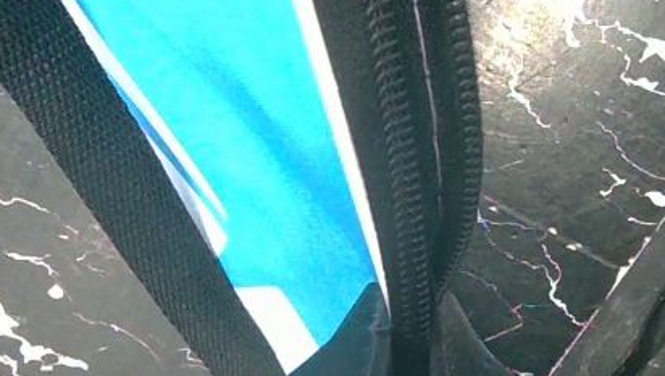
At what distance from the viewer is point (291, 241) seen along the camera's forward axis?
0.177 meters

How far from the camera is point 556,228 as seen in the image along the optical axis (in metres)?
0.264

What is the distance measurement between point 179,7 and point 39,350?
0.621 feet

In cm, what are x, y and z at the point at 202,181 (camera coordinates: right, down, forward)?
(-3.1, -0.1, 17.6)

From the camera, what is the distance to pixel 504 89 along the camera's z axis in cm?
24.6

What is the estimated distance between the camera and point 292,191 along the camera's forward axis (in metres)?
0.172

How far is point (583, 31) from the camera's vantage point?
0.238m

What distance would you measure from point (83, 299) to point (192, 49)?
0.511ft

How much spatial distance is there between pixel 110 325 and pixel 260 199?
14.4 cm

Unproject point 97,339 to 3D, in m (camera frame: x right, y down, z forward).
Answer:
(-0.093, 0.061, 0.292)

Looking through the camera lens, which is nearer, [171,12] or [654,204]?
[171,12]

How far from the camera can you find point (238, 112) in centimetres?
16.9

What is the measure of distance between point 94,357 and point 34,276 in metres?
0.041

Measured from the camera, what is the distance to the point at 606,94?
0.803 feet

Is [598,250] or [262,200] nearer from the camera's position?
[262,200]

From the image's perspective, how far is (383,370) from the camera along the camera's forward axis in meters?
0.096

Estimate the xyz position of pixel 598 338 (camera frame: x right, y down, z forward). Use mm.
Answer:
(113, 64, 284)

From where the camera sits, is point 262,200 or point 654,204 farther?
point 654,204

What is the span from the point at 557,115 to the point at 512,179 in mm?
29

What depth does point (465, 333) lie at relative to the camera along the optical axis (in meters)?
0.110

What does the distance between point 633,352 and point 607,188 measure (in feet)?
0.271
